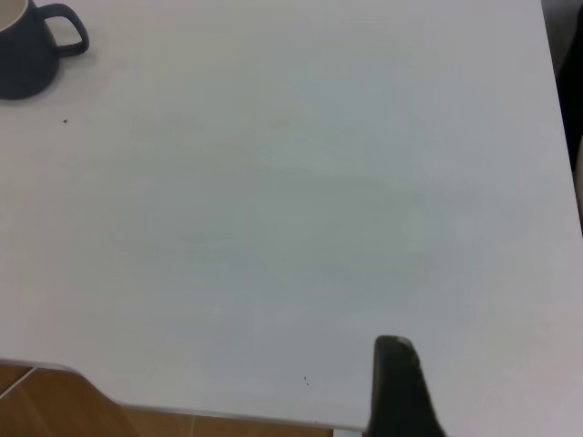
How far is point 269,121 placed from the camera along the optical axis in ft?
1.932

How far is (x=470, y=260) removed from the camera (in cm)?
52.1

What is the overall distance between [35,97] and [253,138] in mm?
237

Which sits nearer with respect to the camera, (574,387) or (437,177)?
(574,387)

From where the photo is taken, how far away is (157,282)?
1.654 feet

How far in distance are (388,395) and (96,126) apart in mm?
543

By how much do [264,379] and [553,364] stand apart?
0.247 metres

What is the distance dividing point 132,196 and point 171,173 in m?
0.044

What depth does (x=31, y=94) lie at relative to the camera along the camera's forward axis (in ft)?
1.939

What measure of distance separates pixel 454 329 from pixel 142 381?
0.271 metres

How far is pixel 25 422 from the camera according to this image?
4.392ft

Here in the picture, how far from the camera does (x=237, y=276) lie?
1.669 feet

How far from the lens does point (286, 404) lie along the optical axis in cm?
45.9

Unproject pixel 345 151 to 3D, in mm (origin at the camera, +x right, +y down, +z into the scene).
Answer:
(61, -74, 573)

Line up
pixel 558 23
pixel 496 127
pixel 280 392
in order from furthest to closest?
pixel 558 23 > pixel 496 127 > pixel 280 392

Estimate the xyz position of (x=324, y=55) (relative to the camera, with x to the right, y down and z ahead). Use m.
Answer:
(0.043, -0.192, 0.633)

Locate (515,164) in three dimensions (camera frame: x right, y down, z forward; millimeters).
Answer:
(233, -60, 571)

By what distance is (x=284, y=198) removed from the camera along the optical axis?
54.7 cm

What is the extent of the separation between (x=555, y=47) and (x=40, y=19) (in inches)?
28.56

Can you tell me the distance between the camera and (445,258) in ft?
1.711

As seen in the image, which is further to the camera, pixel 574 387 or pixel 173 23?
pixel 173 23

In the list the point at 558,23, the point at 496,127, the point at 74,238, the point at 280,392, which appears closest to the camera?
the point at 280,392

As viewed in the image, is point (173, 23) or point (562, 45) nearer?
point (173, 23)
